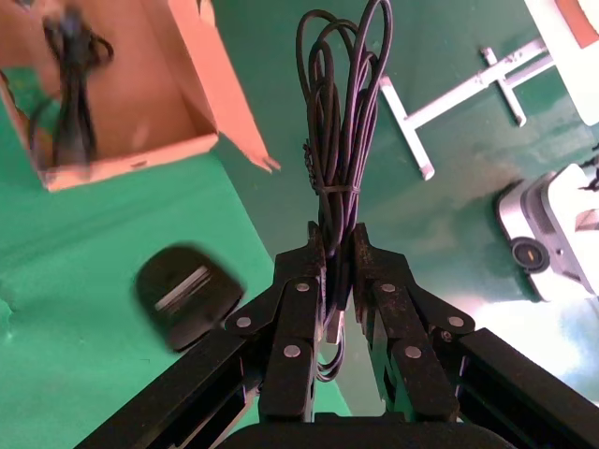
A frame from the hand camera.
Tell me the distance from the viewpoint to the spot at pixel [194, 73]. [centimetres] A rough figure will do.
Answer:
Estimated at 48 cm.
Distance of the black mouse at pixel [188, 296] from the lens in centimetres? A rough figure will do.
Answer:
The black mouse at pixel [188, 296] sits about 45 cm away.
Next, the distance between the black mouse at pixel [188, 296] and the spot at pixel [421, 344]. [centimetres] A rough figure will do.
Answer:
About 40 cm.
